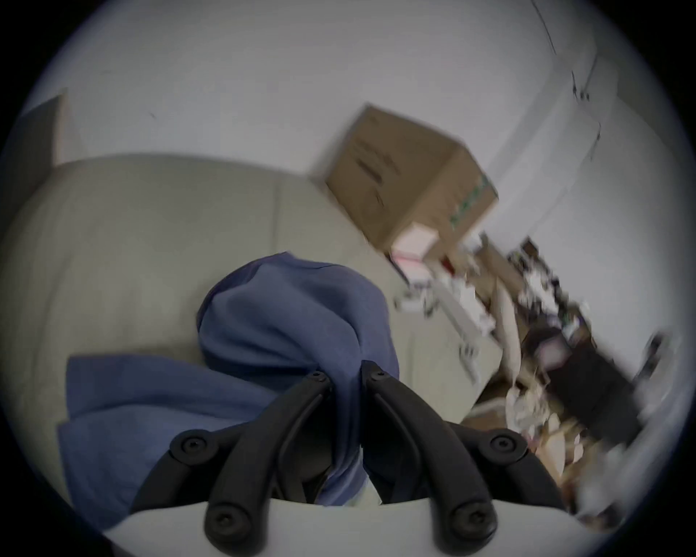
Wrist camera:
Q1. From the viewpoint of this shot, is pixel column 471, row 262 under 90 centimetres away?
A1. No.

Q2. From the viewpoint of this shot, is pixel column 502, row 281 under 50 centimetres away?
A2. No.

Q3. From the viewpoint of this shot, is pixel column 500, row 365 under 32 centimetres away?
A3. No.

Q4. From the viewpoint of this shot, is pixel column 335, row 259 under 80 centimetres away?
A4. Yes.

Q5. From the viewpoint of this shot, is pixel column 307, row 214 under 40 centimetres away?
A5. No.

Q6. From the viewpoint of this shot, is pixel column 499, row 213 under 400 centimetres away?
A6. Yes.

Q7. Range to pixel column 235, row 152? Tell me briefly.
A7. 71.3 centimetres or so.

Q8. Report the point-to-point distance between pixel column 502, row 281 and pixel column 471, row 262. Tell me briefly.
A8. My estimate is 32.5 centimetres.

